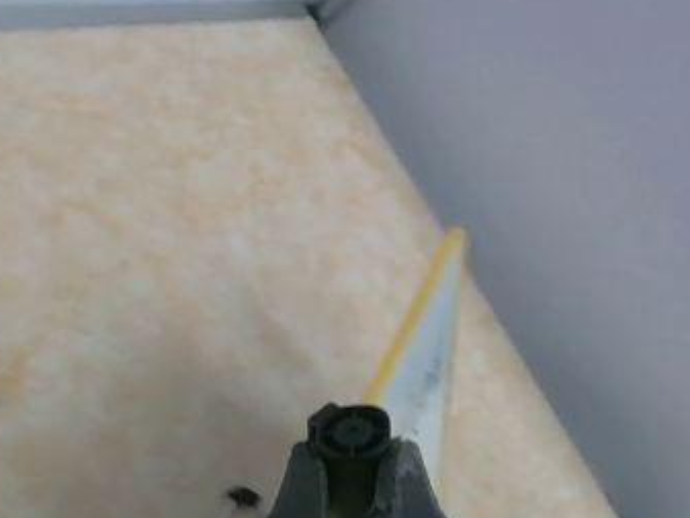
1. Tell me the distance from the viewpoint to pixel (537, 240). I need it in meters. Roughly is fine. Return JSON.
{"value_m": 0.99}
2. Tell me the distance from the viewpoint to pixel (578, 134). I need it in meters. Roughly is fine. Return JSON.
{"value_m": 0.94}
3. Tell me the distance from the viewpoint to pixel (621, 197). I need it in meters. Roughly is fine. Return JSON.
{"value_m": 0.93}
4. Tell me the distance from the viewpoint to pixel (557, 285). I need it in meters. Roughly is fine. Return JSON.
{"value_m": 0.99}
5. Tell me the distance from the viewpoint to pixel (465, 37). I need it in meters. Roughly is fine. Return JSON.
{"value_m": 0.99}
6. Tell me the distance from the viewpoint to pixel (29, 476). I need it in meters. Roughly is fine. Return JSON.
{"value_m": 0.53}
